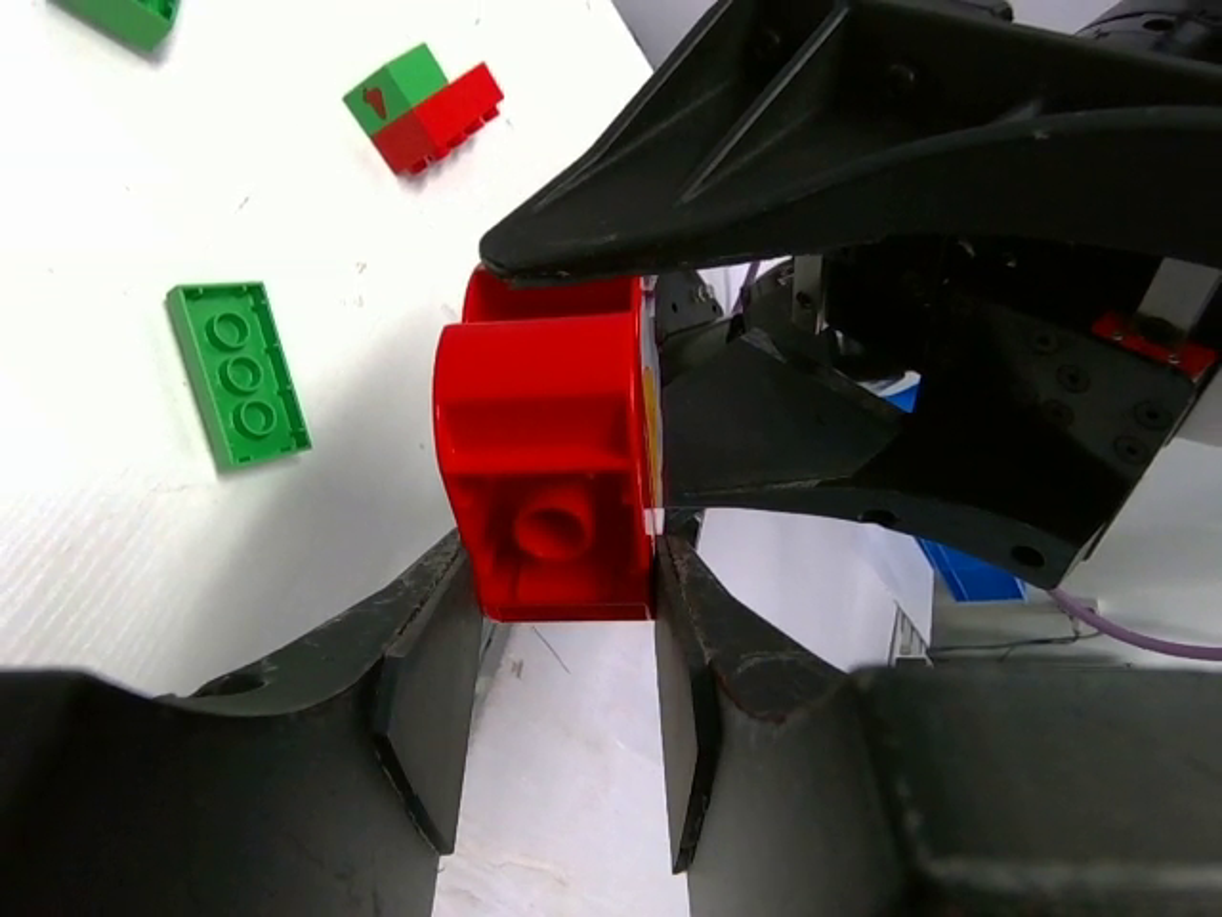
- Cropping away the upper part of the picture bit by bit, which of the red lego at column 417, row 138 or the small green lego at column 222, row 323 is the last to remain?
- the small green lego
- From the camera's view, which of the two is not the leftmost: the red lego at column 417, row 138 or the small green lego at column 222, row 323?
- the red lego
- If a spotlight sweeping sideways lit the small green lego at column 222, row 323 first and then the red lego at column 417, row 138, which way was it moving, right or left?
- right
